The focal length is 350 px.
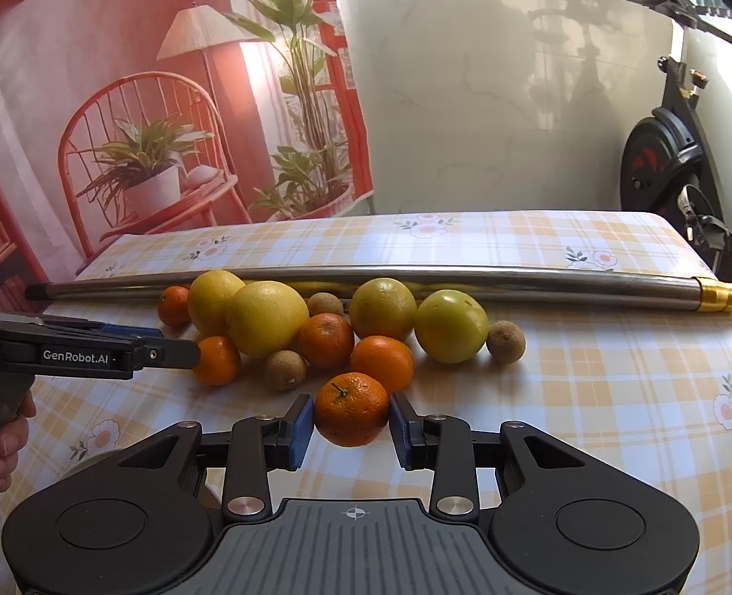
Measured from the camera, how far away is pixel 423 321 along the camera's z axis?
8.50 inches

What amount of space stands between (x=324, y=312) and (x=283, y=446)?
0.175m

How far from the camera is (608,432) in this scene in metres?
0.163

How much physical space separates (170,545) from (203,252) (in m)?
0.435

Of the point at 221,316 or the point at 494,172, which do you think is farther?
the point at 494,172

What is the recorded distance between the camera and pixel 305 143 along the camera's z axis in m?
0.954

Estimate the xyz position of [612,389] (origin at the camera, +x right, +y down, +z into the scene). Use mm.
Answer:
(159, 56, 183)

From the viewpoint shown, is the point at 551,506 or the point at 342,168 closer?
the point at 551,506

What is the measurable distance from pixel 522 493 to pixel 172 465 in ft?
0.241

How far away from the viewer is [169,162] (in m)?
0.679

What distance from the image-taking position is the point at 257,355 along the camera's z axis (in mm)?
232

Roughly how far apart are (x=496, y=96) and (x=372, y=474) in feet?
4.170

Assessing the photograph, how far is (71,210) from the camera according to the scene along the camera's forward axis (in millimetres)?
538

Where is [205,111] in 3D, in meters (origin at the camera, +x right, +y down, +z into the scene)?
(-0.374, -0.447, 0.699)

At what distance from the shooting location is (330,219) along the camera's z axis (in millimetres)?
443

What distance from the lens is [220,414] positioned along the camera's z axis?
0.222 m

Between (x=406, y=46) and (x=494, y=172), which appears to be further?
(x=494, y=172)

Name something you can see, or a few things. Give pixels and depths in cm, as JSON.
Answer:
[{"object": "kiwi", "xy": [507, 341], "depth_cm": 20.5}, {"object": "table", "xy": [606, 414], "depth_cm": 17.2}]
